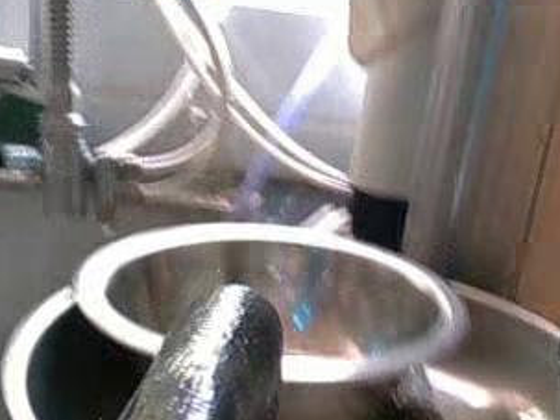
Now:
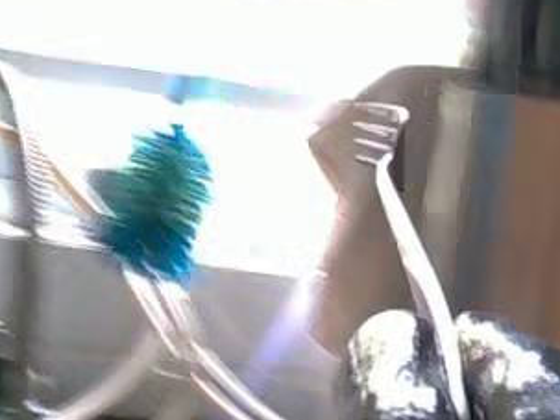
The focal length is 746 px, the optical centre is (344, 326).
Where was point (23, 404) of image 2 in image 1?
[66, 116]
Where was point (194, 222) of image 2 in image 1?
out of view
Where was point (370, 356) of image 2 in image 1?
moved
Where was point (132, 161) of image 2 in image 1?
out of view
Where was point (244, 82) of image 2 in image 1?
out of view
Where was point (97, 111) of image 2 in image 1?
out of view
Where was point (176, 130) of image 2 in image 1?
out of view
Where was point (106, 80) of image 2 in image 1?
out of view
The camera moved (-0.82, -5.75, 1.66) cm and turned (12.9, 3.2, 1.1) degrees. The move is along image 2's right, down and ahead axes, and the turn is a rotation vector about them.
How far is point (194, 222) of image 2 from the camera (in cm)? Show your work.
In image 1: out of view, so can't triangulate
Depth by eye ≈ 39.2 cm
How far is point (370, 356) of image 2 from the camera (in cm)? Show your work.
In image 1: it moved, so can't triangulate
Depth by eye ≈ 8.0 cm
